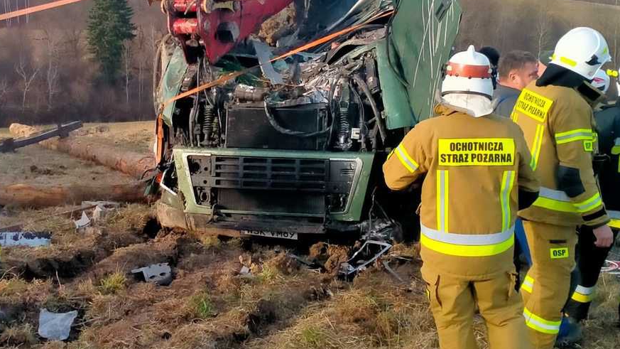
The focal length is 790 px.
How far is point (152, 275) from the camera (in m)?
5.852
